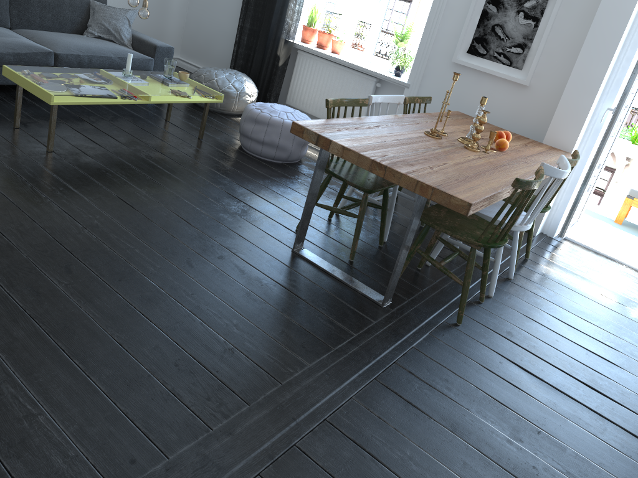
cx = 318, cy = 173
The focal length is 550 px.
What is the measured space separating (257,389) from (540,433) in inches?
44.8

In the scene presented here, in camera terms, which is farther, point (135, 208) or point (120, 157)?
point (120, 157)

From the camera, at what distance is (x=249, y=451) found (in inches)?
67.6

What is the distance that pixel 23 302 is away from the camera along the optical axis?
209 centimetres

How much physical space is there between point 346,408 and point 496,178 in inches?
56.1

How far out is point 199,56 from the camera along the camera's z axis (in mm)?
6621

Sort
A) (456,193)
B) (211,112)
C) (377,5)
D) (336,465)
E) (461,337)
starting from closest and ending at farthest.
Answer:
(336,465) → (456,193) → (461,337) → (211,112) → (377,5)

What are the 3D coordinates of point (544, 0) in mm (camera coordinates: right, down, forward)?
(1764, -1351, 4286)

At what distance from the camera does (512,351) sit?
8.76ft

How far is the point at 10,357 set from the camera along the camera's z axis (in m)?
1.82

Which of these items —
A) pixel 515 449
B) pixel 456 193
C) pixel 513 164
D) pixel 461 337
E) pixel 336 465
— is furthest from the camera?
pixel 513 164

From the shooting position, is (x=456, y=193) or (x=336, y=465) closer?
(x=336, y=465)

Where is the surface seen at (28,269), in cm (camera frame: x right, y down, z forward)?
(-121, 40, 229)

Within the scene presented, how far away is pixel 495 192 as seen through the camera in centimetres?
256

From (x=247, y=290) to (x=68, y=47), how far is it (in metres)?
3.06

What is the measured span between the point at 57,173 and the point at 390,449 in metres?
2.39

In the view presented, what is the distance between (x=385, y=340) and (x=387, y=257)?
34.2 inches

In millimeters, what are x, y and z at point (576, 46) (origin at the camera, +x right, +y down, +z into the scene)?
(1969, -974, 4193)

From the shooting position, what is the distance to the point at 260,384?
2.01 meters

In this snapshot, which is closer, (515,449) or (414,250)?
(515,449)

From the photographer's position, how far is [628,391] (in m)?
2.62

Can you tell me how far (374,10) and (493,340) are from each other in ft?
12.9

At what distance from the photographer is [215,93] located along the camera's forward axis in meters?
11.6
